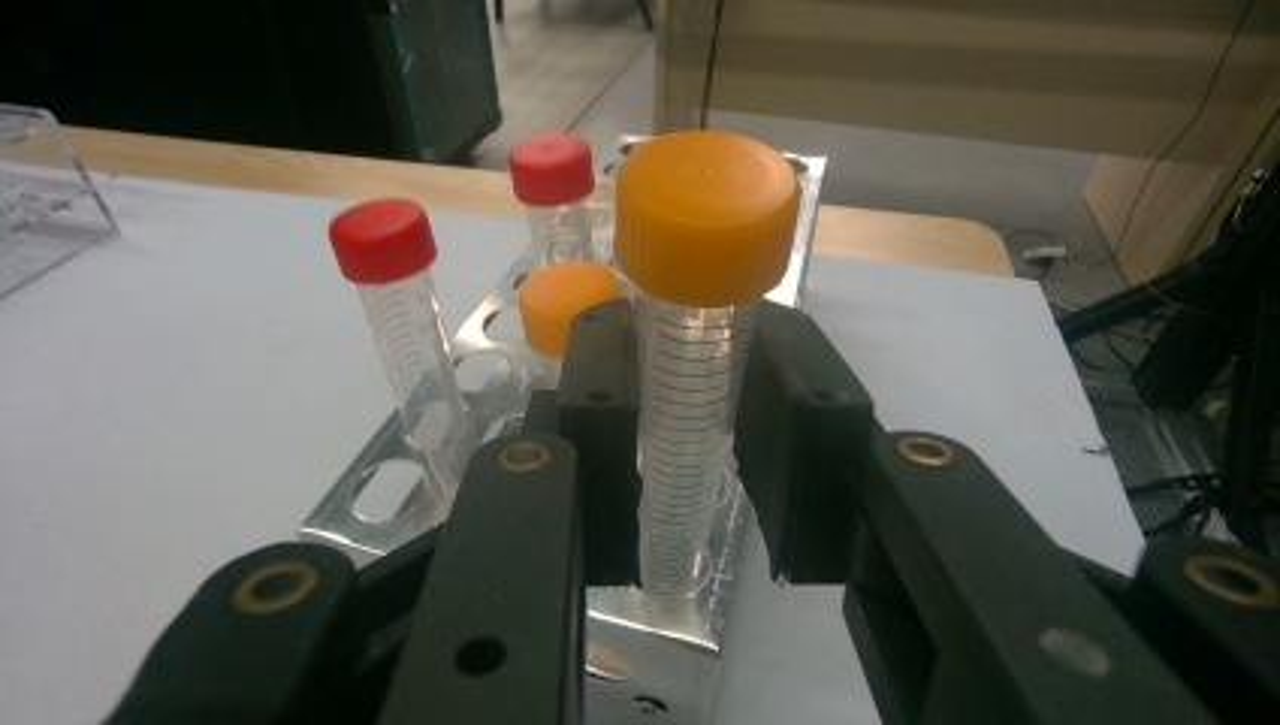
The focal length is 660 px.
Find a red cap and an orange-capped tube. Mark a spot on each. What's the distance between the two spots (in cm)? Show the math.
Red cap: pixel (378, 234), depth ≈ 13.5 cm
Orange-capped tube: pixel (707, 188), depth ≈ 6.5 cm
Gap across the image ≈ 6.1 cm
Depth gap = 13.5 - 6.5 = 7.0 cm
Distance = √(gap across the image² + depth gap²) = √(6.1² + 7.0²) = 9.3 cm
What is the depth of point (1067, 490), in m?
0.254
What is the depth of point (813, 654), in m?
0.205
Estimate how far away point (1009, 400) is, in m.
0.291
